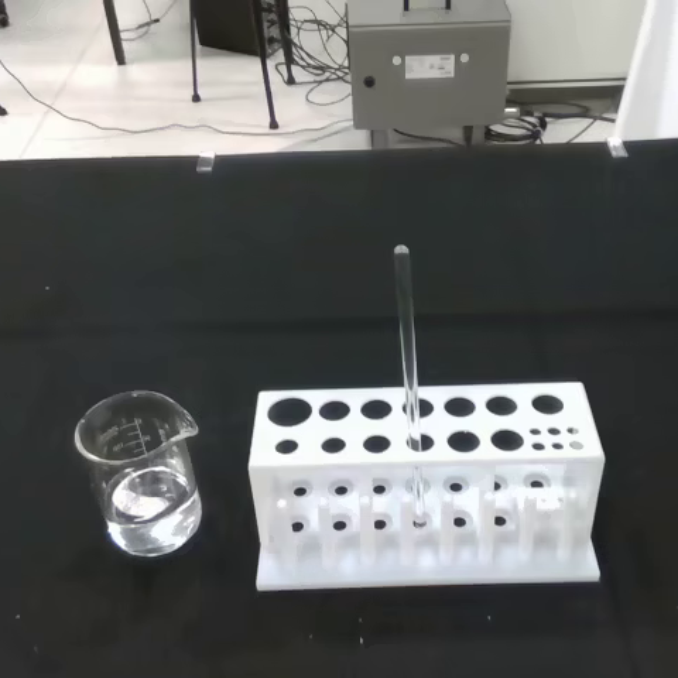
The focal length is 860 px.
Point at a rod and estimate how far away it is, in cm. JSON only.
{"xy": [403, 257], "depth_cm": 45.1}
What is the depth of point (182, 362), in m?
0.766
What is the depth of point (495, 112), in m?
2.552
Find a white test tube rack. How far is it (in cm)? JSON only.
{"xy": [513, 466], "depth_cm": 55.4}
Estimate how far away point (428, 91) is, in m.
2.503
